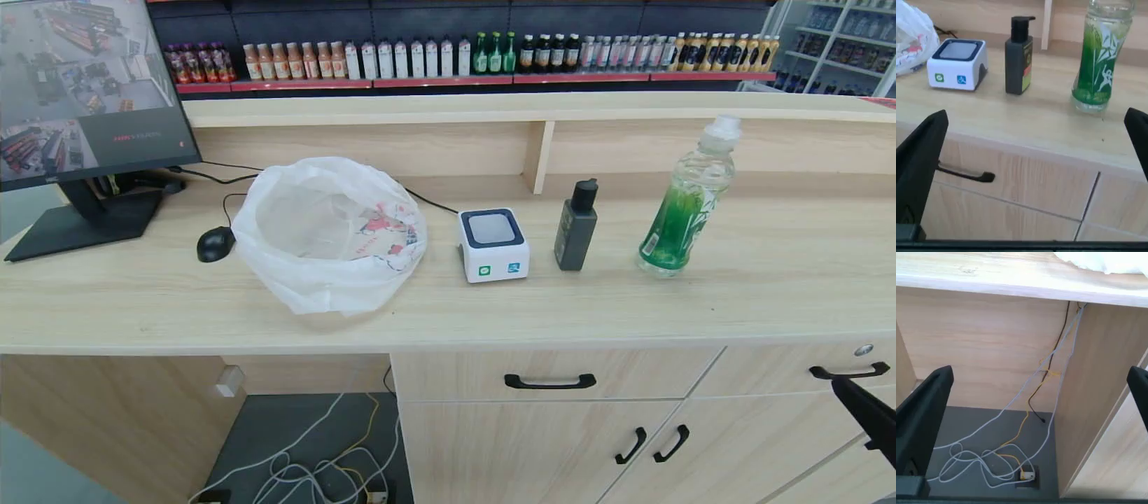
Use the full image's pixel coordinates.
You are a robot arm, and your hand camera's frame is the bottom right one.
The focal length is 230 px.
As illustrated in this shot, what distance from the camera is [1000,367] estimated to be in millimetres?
1120

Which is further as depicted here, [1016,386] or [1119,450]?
[1016,386]

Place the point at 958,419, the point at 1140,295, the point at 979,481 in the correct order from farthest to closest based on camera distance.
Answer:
the point at 958,419 → the point at 979,481 → the point at 1140,295

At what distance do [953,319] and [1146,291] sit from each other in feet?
2.542

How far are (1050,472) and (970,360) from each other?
2.199ft

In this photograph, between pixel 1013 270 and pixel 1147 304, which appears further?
pixel 1013 270

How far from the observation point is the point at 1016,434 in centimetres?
124.9

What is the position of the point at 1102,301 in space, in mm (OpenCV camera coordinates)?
(112, -107, 324)

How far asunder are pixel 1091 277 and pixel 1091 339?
1.350ft

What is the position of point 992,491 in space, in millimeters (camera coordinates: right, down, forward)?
(-137, 526, 1066)

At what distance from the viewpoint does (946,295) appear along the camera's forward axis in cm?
88.2

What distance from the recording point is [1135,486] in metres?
0.827

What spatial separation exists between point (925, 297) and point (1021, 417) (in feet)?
2.529

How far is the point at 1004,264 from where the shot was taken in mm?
378

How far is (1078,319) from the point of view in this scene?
0.877m

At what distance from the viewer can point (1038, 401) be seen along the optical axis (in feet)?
4.182

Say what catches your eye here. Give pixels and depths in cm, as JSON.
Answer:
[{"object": "counter", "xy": [976, 280], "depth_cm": 31.8}]

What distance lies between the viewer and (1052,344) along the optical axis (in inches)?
39.67
